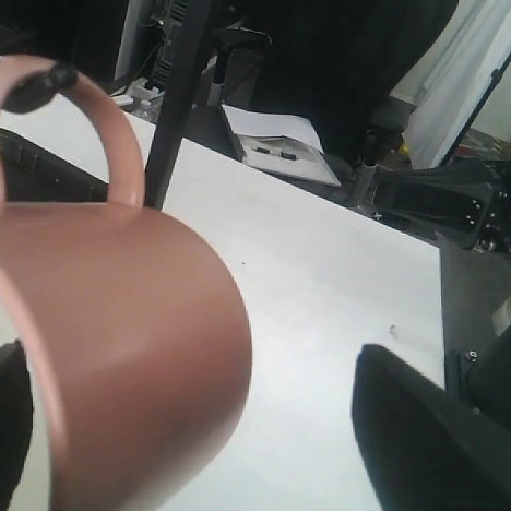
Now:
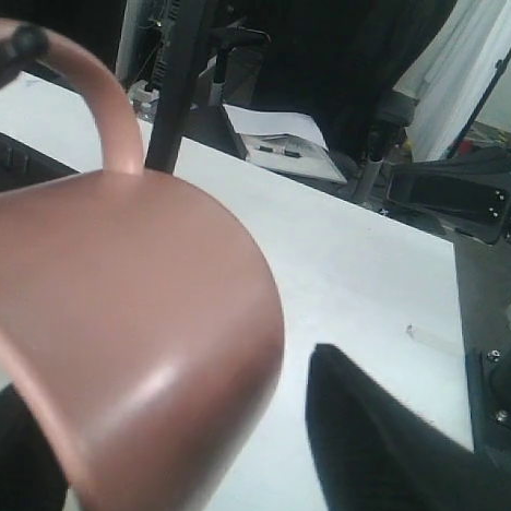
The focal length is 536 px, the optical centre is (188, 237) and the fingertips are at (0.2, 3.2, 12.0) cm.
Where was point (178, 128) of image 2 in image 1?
[178, 130]
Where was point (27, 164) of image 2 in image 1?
[37, 162]
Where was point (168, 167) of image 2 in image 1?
[167, 170]
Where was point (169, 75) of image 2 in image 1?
[171, 81]
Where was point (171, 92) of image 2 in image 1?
[173, 95]
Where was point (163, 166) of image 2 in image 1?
[162, 169]
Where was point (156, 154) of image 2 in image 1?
[156, 154]
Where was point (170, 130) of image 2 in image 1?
[171, 133]
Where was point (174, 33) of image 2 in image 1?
[177, 36]
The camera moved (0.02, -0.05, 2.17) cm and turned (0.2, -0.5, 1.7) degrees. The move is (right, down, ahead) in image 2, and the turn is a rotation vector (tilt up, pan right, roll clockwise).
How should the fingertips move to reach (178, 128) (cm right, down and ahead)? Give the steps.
Match in image 1: (178, 130)
Lens distortion: small
Without the rotation = (178, 130) rotated by (-0.2, 0.5, -1.7) degrees = (180, 132)
Parallax in y = 132 - 128 = 4 px, too small to triangulate
Depth by eye: about 22.1 cm
Right of the camera = (x - centre x) * depth / focal length = (178 - 188) * 22.1 / 536 = -0.4 cm
Down from the camera = (y - centre y) * depth / focal length = (128 - 237) * 22.1 / 536 = -4.5 cm
Offset = (right, down, depth) - fingertips = (-0.4, -4.5, 22.1) - (0.2, 3.2, 12.0) = (-0.6, -7.7, 10.1) cm
Would closing now pinch that exact spot? no
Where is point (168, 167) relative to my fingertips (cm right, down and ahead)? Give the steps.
Match in image 1: (167, 170)
Lens distortion: small
Without the rotation = (167, 170) rotated by (-0.2, 0.5, -1.7) degrees = (170, 173)
Parallax in y = 173 - 167 = 6 px, too small to triangulate
Depth by eye: about 23.2 cm
Right of the camera = (x - centre x) * depth / focal length = (168 - 188) * 23.2 / 536 = -0.9 cm
Down from the camera = (y - centre y) * depth / focal length = (167 - 237) * 23.2 / 536 = -3.0 cm
Offset = (right, down, depth) - fingertips = (-0.9, -3.0, 23.2) - (0.2, 3.2, 12.0) = (-1.1, -6.2, 11.2) cm
Would closing now pinch that exact spot? no
